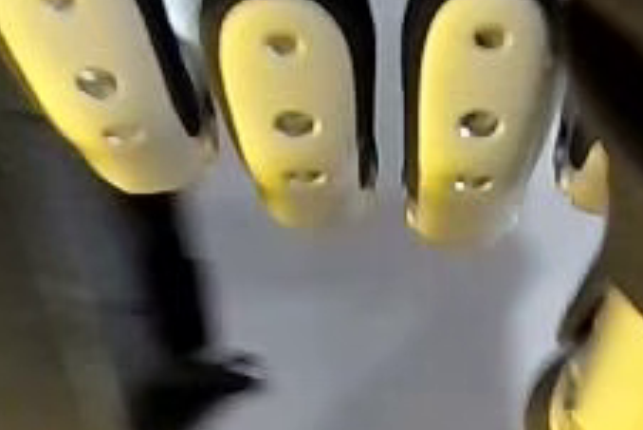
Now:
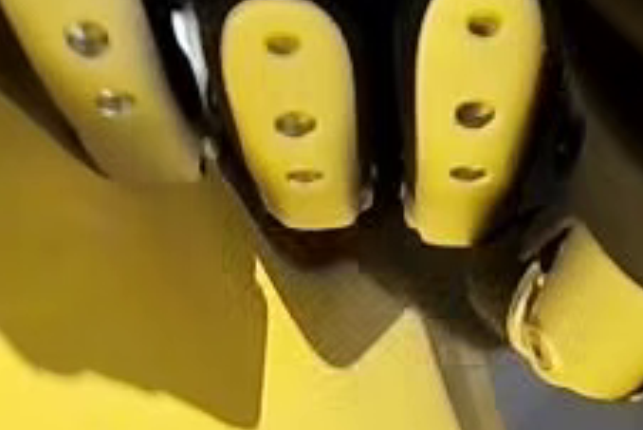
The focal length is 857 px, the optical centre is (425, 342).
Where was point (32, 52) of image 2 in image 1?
moved
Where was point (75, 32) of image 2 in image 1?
moved
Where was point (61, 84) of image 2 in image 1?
moved
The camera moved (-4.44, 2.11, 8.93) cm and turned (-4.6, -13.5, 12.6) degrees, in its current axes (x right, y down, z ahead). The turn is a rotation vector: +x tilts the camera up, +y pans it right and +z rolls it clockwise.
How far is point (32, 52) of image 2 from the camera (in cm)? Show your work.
Match in image 1: it moved, so can't triangulate
Estimated depth: about 8.4 cm
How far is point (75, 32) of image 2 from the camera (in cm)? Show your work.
Match in image 1: it moved, so can't triangulate
Estimated depth: about 8.3 cm
